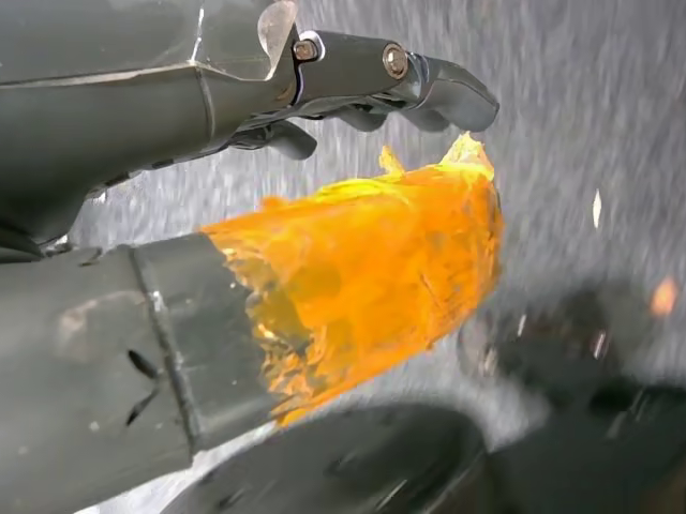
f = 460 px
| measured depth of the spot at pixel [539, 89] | 58.9 centimetres |
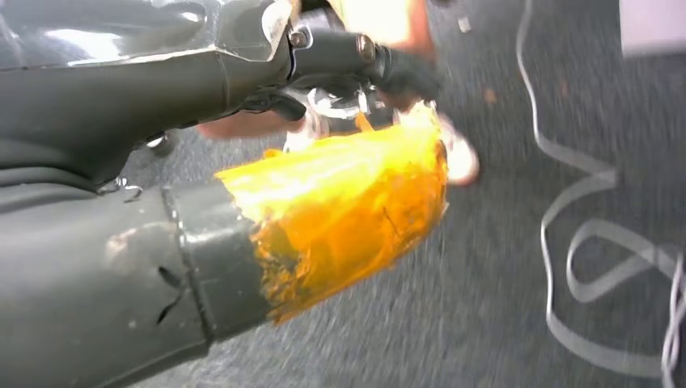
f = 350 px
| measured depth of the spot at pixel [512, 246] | 59.5 centimetres |
